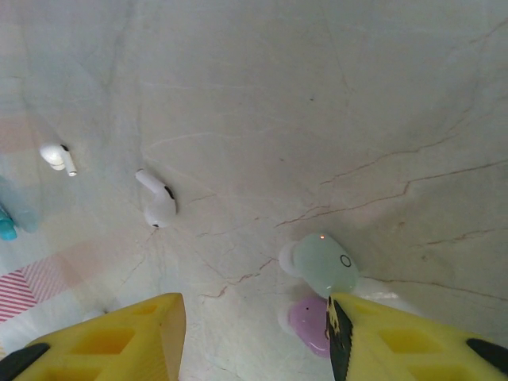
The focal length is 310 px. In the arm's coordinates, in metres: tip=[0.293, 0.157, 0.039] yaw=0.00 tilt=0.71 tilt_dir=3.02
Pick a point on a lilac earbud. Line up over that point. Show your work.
Lilac earbud: pixel (308, 321)
Going straight down, the gripper lands at: (294, 276)
Offset right in the image ≈ 0.009 m
Offset up in the image ≈ -0.013 m
Image right, in the arm's axes = (cos(yaw), sin(yaw)) = (cos(0.00), sin(0.00)) = (1.000, 0.000)
Image up, in the arm's axes = (-sin(yaw), cos(yaw)) = (0.000, 1.000)
Move = offset right × image right + offset up × image up = 0.009 × (1.000, 0.000) + (-0.013) × (0.000, 1.000) = (0.009, -0.013) m
New position = tip + move = (0.293, 0.157) + (0.009, -0.013) = (0.302, 0.144) m
Length of the move = √(0.009² + (-0.013)²) = 0.016 m
Lined up before moving (within 0.02 m)? 0.016 < 0.02, so yes
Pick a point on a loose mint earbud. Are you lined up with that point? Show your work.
Loose mint earbud: pixel (321, 264)
Going straight down, the gripper lands at: (294, 276)
Offset right in the image ≈ 0.010 m
Offset up in the image ≈ 0.009 m
Image right, in the arm's axes = (cos(yaw), sin(yaw)) = (cos(0.00), sin(0.00)) = (1.000, 0.000)
Image up, in the arm's axes = (-sin(yaw), cos(yaw)) = (0.000, 1.000)
Move = offset right × image right + offset up × image up = 0.010 × (1.000, 0.000) + 0.009 × (0.000, 1.000) = (0.010, 0.009) m
New position = tip + move = (0.293, 0.157) + (0.010, 0.009) = (0.303, 0.166) m
Length of the move = √(0.010² + 0.009²) = 0.013 m
Lined up (within 0.02 m)? 0.013 < 0.02, so yes
